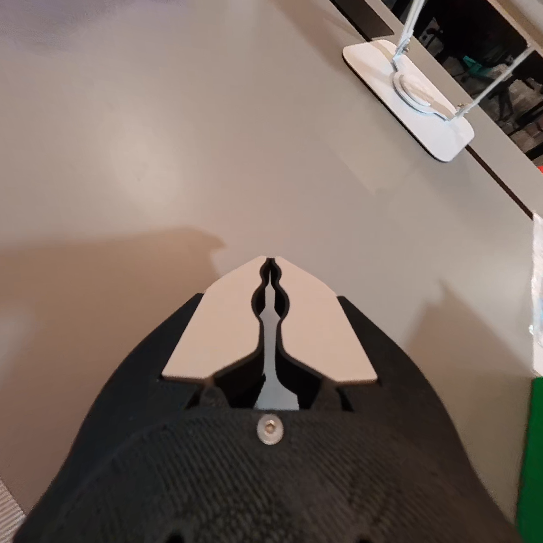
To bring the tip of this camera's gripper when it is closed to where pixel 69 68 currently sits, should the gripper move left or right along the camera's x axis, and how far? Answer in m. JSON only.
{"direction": "left", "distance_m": 0.159}

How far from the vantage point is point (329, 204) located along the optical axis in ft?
0.734

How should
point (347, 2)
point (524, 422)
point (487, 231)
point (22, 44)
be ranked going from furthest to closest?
point (347, 2), point (487, 231), point (524, 422), point (22, 44)

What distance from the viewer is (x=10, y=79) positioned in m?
0.161

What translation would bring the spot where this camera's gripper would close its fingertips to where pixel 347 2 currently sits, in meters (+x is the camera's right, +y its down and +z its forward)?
(0.134, -0.467, 0.256)

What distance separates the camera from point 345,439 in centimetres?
4.9

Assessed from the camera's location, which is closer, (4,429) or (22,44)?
(4,429)

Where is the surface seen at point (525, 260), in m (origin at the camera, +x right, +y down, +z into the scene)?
(0.342, -0.015, 0.307)

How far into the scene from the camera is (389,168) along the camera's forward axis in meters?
0.278

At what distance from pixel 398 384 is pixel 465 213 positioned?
0.337 m

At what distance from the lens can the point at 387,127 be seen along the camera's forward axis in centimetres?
30.7

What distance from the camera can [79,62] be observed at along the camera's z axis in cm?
18.4

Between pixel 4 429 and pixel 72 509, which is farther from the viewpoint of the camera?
pixel 4 429

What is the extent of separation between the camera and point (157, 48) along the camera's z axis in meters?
0.217

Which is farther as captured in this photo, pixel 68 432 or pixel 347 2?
pixel 347 2

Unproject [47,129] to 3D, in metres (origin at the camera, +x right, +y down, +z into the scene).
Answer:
(-0.155, -0.099, 0.158)

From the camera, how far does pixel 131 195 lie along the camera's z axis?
0.162 m

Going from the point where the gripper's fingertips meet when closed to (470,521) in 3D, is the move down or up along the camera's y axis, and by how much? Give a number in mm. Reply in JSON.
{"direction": "down", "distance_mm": 50}

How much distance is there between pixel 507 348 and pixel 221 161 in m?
0.340

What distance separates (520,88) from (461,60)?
235.1 cm

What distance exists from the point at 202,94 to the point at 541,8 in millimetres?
303

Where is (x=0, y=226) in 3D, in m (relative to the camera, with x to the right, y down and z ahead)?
(-0.156, -0.026, 0.131)

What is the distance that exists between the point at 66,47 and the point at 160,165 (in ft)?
0.414

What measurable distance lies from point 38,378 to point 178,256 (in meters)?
0.094

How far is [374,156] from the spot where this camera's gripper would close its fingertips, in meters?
0.222

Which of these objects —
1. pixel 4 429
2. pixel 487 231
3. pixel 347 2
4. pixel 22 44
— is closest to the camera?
pixel 4 429

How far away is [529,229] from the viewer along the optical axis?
0.342m
